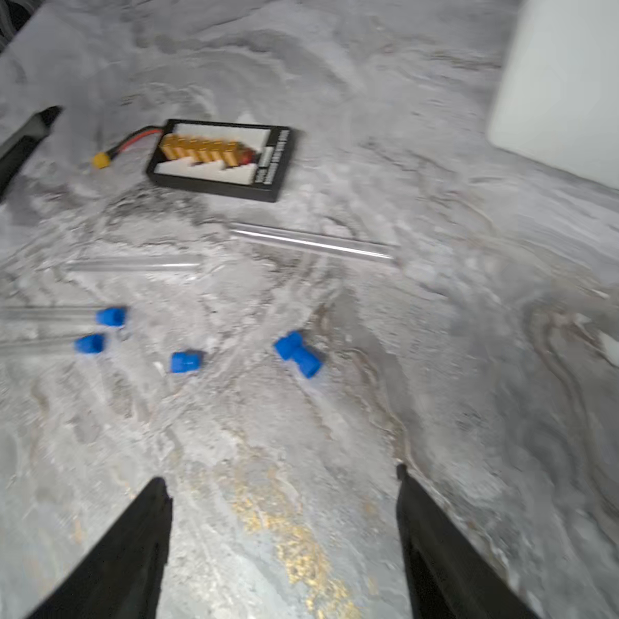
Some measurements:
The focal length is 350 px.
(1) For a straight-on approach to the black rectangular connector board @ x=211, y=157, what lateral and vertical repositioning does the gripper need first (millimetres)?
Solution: 77 to the left / 55 up
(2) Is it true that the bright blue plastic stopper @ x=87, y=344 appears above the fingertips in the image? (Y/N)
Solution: Y
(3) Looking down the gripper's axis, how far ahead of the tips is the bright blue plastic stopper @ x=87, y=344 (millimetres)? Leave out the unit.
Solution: 193
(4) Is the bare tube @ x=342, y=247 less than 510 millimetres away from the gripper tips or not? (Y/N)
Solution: Y
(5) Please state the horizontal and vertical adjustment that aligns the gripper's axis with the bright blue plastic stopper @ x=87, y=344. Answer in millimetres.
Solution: 177 to the left / 78 down
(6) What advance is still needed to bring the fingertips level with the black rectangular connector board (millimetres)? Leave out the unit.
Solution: 299
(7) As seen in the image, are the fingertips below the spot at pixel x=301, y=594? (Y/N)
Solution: N
